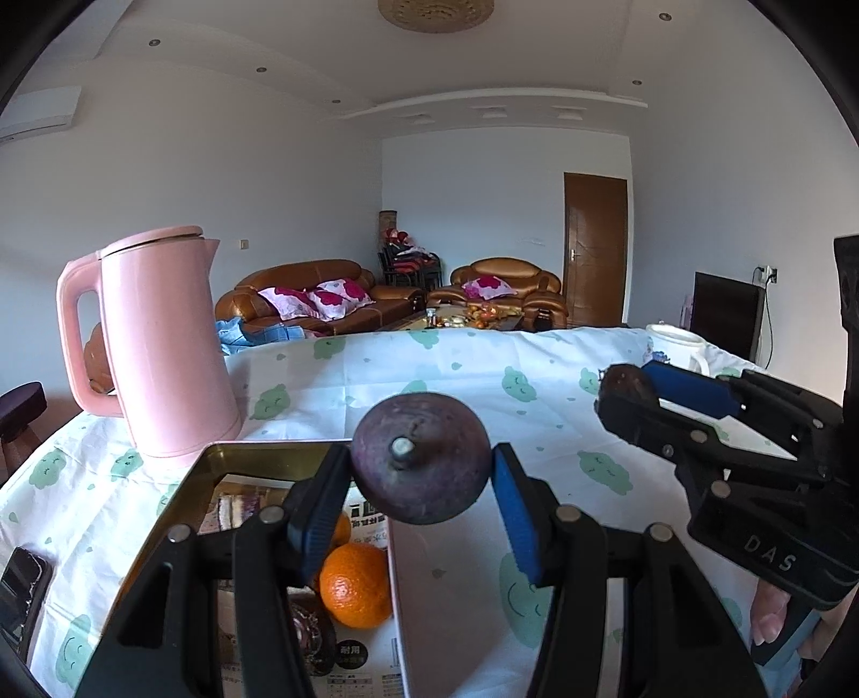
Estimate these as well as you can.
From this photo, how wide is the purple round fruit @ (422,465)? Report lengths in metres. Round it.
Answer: Roughly 0.05 m.
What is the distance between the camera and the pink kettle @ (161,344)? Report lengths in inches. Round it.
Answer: Roughly 9 in.
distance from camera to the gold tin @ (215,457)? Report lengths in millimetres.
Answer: Roughly 228 mm.
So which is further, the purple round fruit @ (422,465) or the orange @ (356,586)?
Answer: The orange.
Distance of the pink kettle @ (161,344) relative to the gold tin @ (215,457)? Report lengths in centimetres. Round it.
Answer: Roughly 12 cm.
